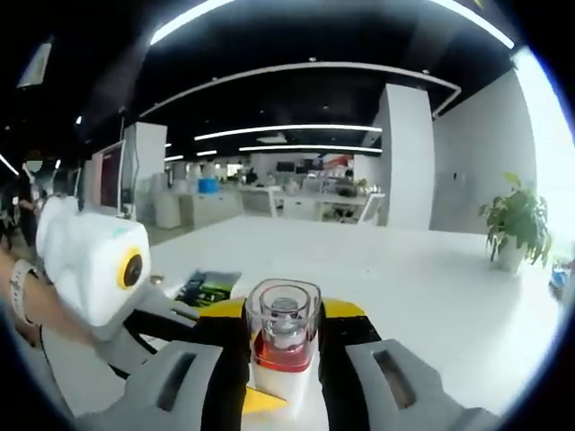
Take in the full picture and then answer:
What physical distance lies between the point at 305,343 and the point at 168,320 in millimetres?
107

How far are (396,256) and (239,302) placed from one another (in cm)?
60.6

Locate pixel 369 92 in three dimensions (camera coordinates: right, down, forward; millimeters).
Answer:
(1566, -2279, 2692)

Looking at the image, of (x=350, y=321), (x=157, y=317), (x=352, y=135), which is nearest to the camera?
(x=350, y=321)

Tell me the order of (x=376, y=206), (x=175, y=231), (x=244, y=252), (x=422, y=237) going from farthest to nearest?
(x=175, y=231)
(x=376, y=206)
(x=422, y=237)
(x=244, y=252)

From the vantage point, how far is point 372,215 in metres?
1.869

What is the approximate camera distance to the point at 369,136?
4.900 m

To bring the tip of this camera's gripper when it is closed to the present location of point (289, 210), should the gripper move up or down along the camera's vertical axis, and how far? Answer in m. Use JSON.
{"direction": "up", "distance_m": 0.125}

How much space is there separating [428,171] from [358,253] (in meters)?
2.504

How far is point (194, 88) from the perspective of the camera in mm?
2634

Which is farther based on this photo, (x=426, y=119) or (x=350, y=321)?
(x=426, y=119)

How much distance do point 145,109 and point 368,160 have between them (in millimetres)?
6175

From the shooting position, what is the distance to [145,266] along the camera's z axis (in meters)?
0.101

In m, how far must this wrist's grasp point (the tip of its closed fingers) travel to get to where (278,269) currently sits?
0.363

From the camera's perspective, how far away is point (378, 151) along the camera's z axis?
193.17 inches

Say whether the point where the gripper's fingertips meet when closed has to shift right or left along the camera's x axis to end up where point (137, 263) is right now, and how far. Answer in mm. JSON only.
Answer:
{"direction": "left", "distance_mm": 101}

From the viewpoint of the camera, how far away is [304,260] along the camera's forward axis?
0.541 meters

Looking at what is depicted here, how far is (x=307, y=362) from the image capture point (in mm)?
86

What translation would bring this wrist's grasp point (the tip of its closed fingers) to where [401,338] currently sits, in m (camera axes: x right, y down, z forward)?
(0.174, 0.139, 0.085)

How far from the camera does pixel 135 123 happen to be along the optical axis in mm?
3054

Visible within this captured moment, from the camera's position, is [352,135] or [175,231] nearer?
[175,231]

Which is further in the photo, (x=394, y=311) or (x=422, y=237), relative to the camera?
(x=422, y=237)

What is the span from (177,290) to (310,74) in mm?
3297

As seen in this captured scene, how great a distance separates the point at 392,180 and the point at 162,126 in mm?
5376

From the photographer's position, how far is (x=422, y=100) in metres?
1.901

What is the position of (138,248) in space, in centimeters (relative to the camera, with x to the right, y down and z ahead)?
(-8.9, 2.0, 9.0)

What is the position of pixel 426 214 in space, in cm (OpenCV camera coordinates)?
(208.3, -2.6, 222.9)
